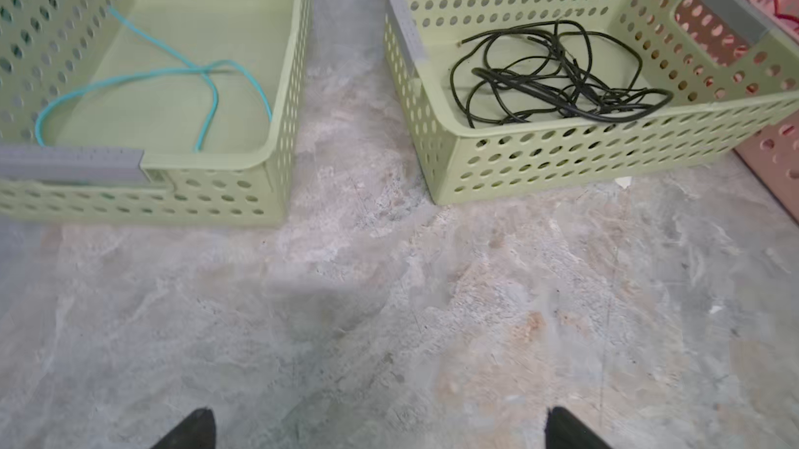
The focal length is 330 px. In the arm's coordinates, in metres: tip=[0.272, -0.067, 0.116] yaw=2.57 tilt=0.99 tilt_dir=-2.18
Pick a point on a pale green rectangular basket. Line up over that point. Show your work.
Pale green rectangular basket: pixel (34, 39)
Where the gripper would land: (369, 429)
Error right in the image ≈ -0.258 m
Error up in the image ≈ 0.243 m
Image right, in the arm's axes = (cos(yaw), sin(yaw)) = (cos(2.57), sin(2.57)) = (-0.841, 0.541)
Image up, in the arm's axes = (-sin(yaw), cos(yaw)) = (-0.541, -0.841)
Move = error right × image right + error up × image up = -0.258 × (-0.841, 0.541) + 0.243 × (-0.541, -0.841) = (0.086, -0.344) m
Goal = tip + move = (0.272, -0.067) + (0.086, -0.344) = (0.358, -0.411) m
Distance to move = √(0.086² + (-0.344)²) = 0.355 m
Already lined up (within 0.02 m)? 0.355 ≥ 0.02, so no
